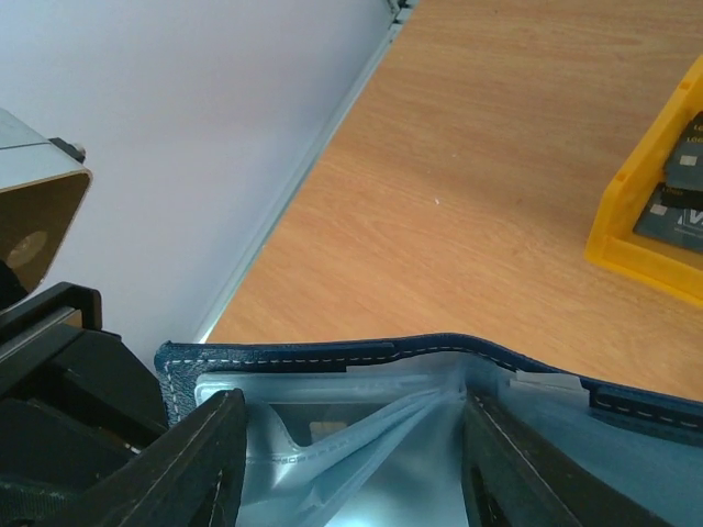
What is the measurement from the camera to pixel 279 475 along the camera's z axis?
0.100 metres

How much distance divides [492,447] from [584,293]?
0.370m

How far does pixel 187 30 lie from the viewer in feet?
1.606

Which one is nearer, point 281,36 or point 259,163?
point 281,36

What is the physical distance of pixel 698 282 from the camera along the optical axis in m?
0.319

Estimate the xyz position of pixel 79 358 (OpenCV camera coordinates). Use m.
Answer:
(-0.075, 0.027, 0.119)

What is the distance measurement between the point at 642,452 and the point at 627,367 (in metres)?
0.322

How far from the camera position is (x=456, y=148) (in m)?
0.512

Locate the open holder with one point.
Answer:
(386, 350)

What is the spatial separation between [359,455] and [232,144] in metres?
0.560

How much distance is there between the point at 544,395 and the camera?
0.089 m

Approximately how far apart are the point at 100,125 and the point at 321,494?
49.7 centimetres

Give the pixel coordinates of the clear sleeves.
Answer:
(372, 438)

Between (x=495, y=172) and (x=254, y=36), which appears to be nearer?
(x=495, y=172)

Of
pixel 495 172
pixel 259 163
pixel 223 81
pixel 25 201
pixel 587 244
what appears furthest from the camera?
pixel 259 163

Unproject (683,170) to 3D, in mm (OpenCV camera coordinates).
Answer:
(288, -77, 367)

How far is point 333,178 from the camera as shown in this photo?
59.0 centimetres

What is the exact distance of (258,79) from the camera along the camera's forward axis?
578 mm

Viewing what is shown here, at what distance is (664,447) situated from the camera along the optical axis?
3.47 inches

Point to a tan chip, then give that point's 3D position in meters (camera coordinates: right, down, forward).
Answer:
(326, 428), at (-0.005, 0.038, 0.098)
